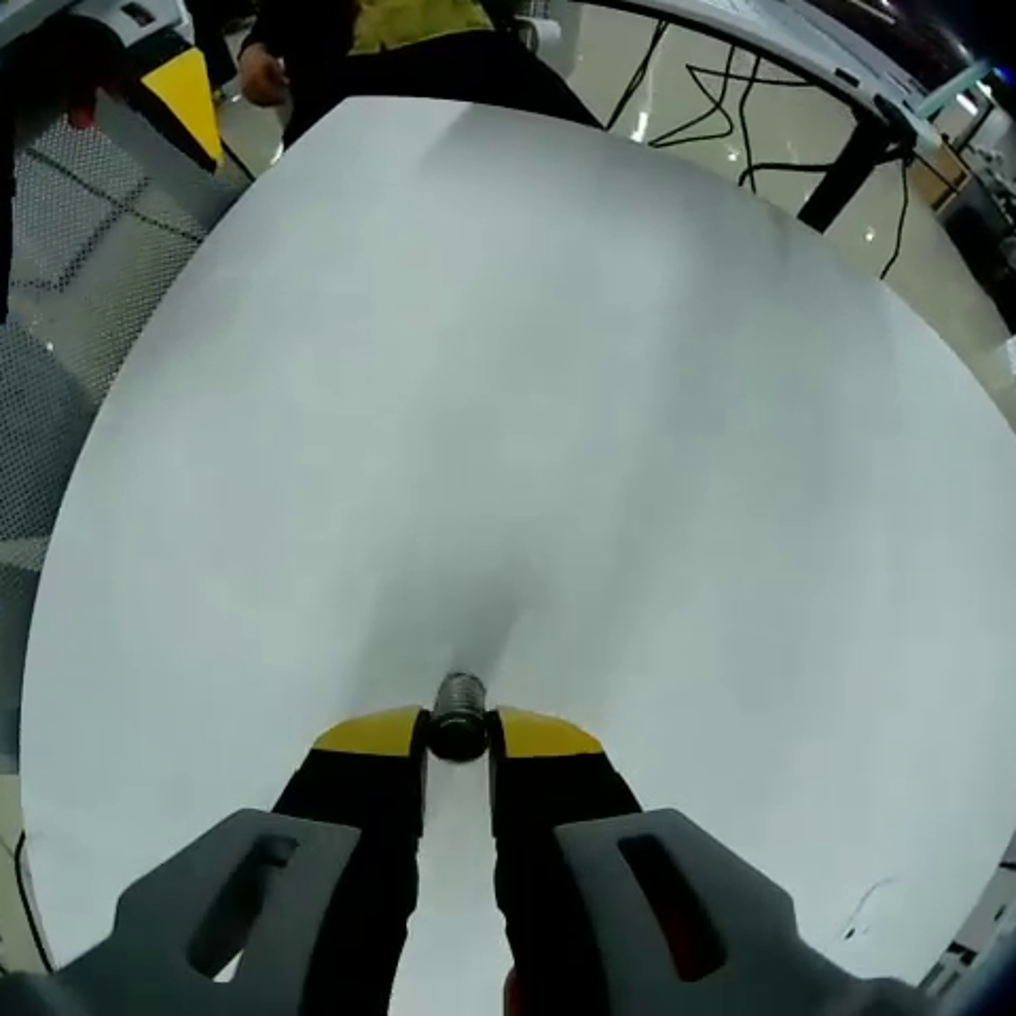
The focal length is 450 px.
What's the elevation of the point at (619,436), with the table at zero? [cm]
0.0 cm.
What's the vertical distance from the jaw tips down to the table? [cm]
2.9 cm.
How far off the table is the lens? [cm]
16.4 cm.
